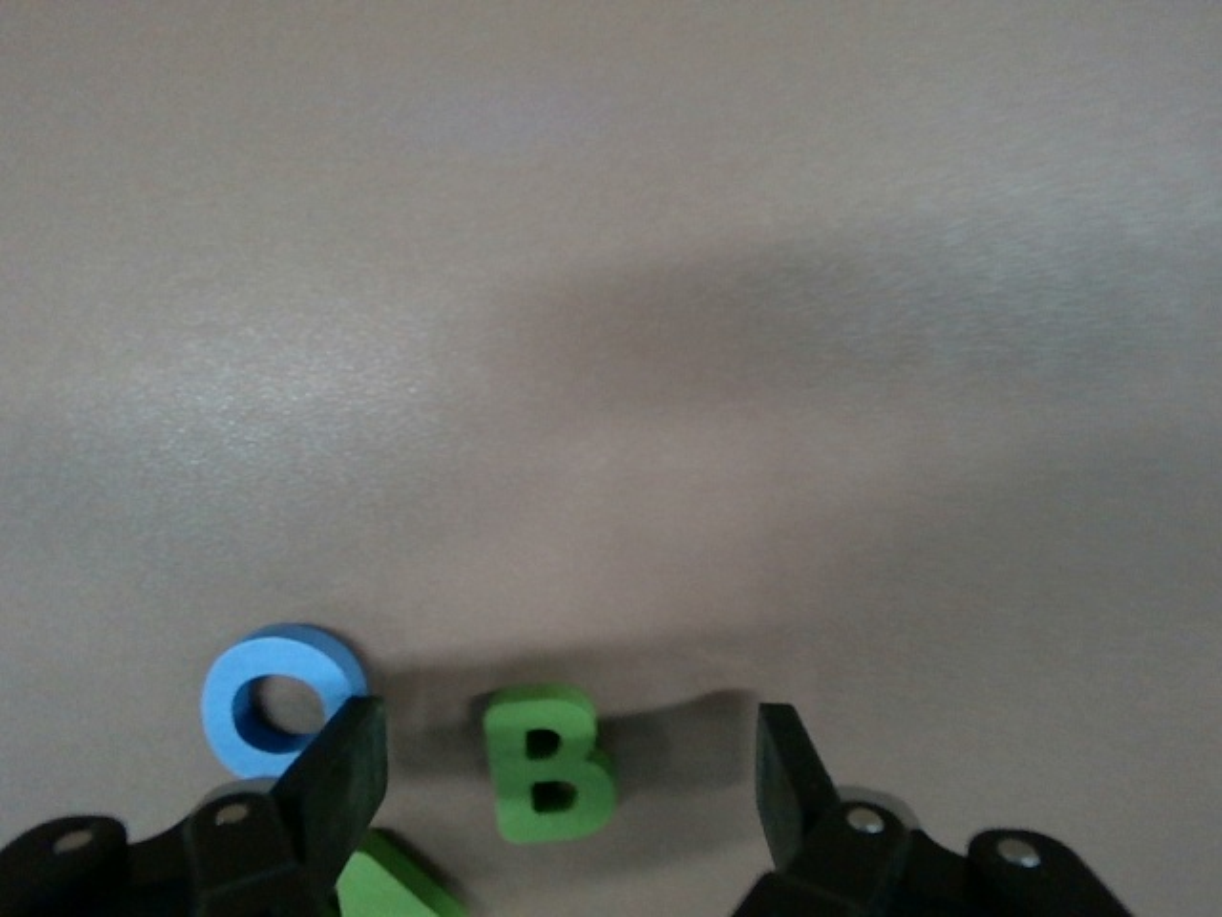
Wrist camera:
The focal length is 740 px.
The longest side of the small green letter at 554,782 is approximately 3.3 cm.
